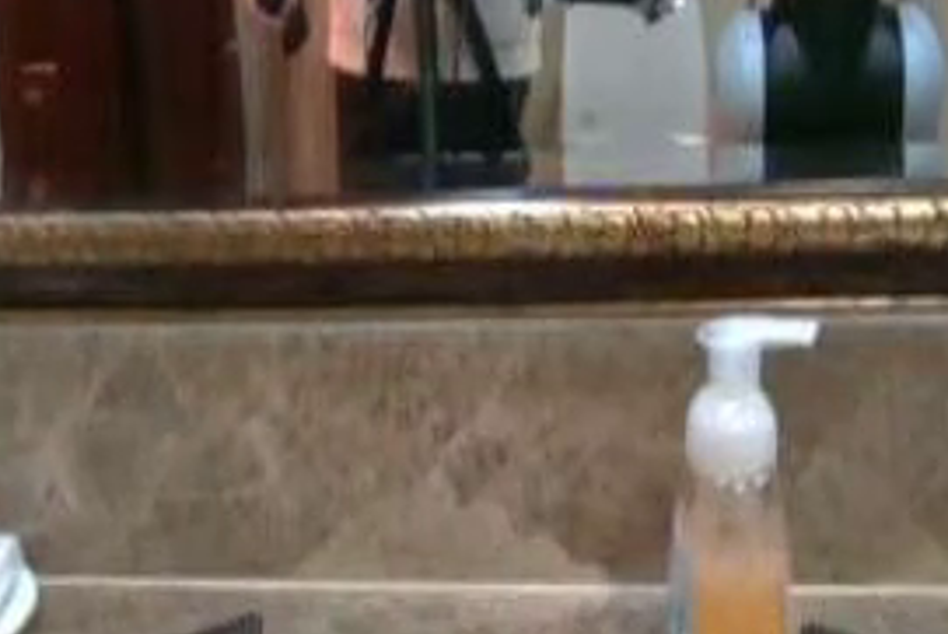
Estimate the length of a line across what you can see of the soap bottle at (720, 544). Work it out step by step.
Real size ≈ 5.1 cm
Edges: (672, 542), (787, 549)
Apparent size = √((787 − 672)² + (549 − 542)²) = 115 px
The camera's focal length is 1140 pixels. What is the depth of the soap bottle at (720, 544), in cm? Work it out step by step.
Distance = focal length × real size / apparent size = 1140 × 5.1 / 115 = 50.6 cm
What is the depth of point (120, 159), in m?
1.776
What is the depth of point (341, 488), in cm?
64.4
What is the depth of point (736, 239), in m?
0.595
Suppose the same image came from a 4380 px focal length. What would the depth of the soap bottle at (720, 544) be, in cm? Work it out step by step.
Distance = focal length × real size / apparent size = 4380 × 5.1 / 115 = 194.2 cm
